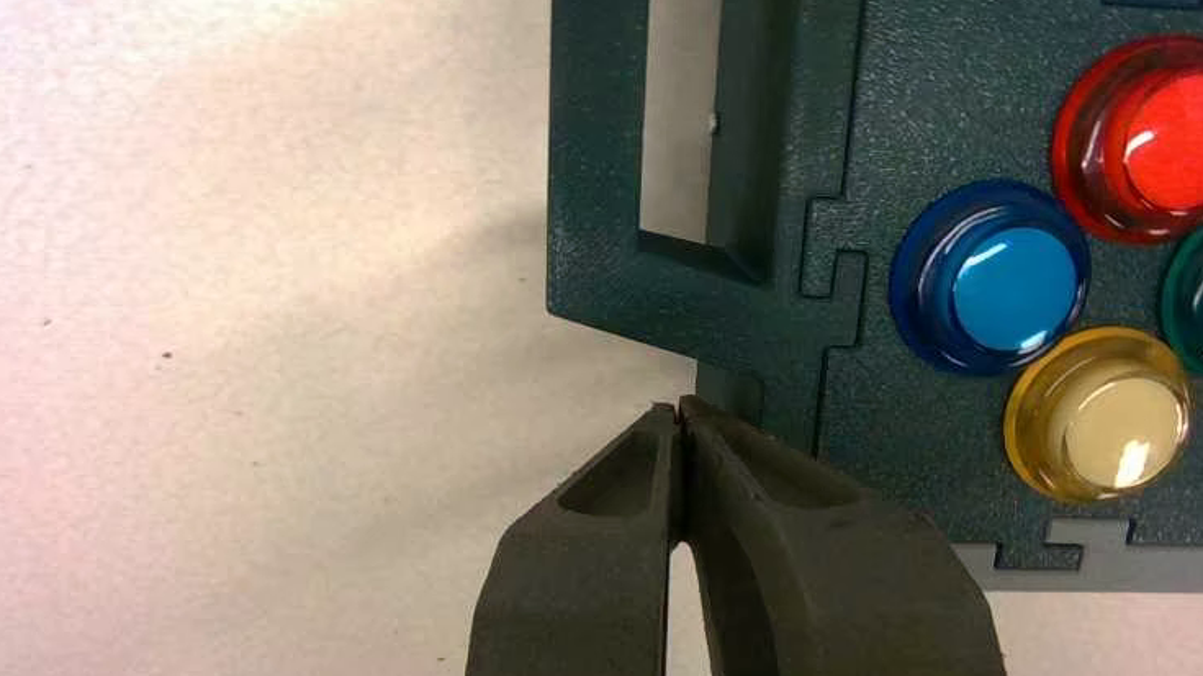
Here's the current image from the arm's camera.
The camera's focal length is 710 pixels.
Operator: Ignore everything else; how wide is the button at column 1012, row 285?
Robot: 3.2 cm
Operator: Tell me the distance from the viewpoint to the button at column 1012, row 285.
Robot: 11.1 cm
